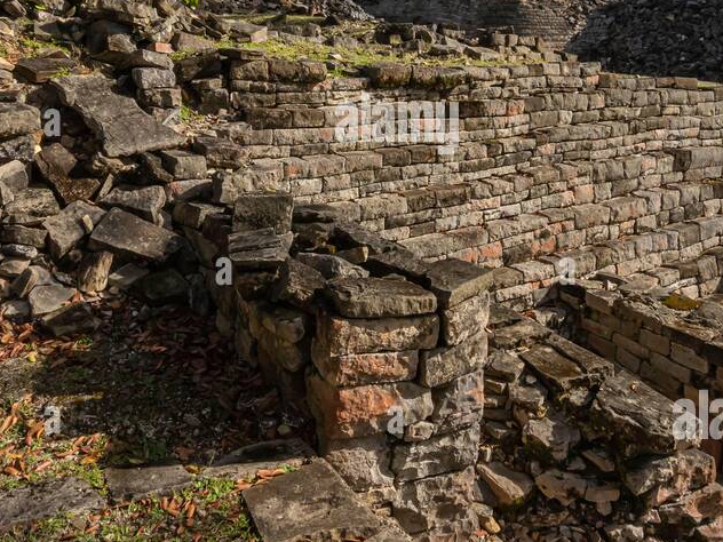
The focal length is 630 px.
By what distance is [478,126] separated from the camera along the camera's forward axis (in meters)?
6.65

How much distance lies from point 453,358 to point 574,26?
2253cm

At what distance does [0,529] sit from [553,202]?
5.66 metres

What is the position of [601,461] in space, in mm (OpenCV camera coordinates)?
(1409, 1077, 3793)

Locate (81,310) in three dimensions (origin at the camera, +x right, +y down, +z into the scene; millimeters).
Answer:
(-1686, 204, 4009)

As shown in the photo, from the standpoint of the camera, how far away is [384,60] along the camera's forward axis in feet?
25.7

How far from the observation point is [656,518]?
12.1 ft

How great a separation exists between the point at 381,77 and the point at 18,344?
400 cm

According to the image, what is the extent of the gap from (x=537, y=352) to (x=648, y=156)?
4.64 meters

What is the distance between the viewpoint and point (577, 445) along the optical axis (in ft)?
12.8

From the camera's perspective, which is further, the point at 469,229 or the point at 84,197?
the point at 469,229

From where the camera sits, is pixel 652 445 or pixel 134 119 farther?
pixel 134 119

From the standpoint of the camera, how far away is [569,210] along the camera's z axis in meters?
6.50

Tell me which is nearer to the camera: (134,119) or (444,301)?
(444,301)

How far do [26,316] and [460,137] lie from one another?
4324 mm

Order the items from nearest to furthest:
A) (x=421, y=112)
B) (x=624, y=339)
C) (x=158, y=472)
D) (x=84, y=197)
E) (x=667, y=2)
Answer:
(x=158, y=472), (x=84, y=197), (x=624, y=339), (x=421, y=112), (x=667, y=2)

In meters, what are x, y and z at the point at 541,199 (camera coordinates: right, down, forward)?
(1.97, -0.80, 6.67)

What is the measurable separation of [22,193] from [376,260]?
2.50 m

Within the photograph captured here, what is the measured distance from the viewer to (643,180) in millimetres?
7456

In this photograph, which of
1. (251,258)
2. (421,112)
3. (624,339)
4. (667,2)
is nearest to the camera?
(251,258)

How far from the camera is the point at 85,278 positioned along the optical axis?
4155 millimetres

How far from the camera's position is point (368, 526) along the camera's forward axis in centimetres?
259

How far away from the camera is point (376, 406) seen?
306cm
